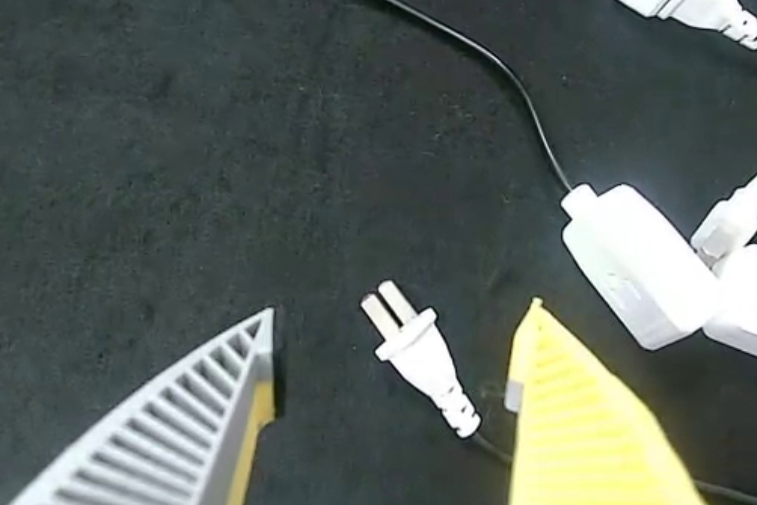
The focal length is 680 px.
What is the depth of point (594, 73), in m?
0.27
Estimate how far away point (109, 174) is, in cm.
24.8
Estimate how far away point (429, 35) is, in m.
0.27
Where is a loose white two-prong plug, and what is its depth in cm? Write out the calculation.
Location: (418, 353)
Endpoints: (383, 282), (439, 410)
Span in pixels = sqrt((439 - 383)**2 + (410 - 282)**2) = 140 px
Real span ~ 4.5 cm
Depth = focal length * real span / span in pixels = 680 * 4.5 / 140 = 21.9 cm
